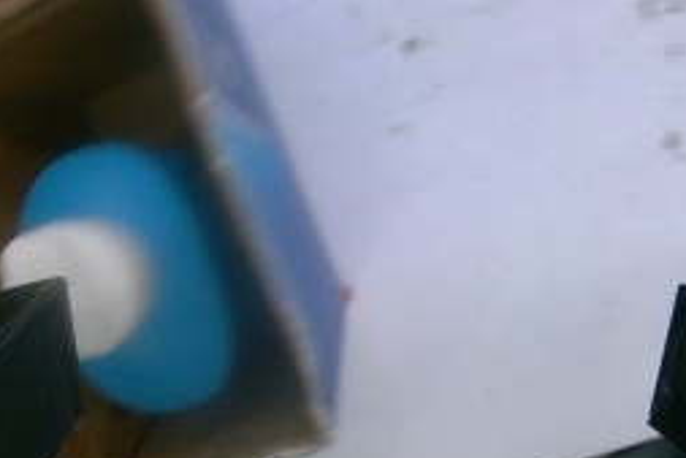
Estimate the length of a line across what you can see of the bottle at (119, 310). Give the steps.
Physical size ≈ 8.0 cm
Opposite edges: (80, 150), (145, 411)
Size in pixels = sqrt((145 - 80)^2 + (411 - 150)^2) = 269 px
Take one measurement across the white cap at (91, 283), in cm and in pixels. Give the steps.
Physical size ≈ 3.1 cm
Opposite edges: (36, 232), (137, 326)
Size in pixels = sqrt((137 - 36)^2 + (326 - 232)^2) = 138 px
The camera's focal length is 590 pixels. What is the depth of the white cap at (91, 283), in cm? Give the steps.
Depth = focal length * physical size / size in pixels = 590 * 3.1 / 138 = 13.3 cm
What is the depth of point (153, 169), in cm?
16.8
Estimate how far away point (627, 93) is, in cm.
29.7
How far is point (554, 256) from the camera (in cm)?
31.8
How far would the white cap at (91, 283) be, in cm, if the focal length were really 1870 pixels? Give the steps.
Depth = focal length * physical size / size in pixels = 1870 * 3.1 / 138 = 42.0 cm
